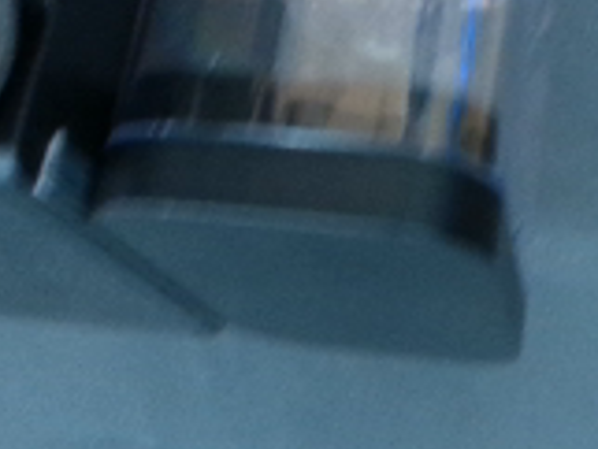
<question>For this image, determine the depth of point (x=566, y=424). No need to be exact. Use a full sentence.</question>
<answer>The depth of point (x=566, y=424) is 38 cm.</answer>
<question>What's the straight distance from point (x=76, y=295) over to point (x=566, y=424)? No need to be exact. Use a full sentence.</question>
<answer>The direct distance between point (x=76, y=295) and point (x=566, y=424) works out to 18 cm.</answer>
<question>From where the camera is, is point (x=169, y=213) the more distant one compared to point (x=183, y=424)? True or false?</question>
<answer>false</answer>
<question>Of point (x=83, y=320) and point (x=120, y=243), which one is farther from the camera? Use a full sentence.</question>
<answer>As for point (x=120, y=243) and point (x=83, y=320), the farther away is point (x=83, y=320).</answer>
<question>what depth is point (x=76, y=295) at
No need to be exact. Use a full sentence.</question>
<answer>Point (x=76, y=295) lies at roughly 28 cm from the camera.</answer>
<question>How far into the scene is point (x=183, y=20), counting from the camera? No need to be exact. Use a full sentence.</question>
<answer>The camera sees point (x=183, y=20) at a depth of 22 cm.</answer>
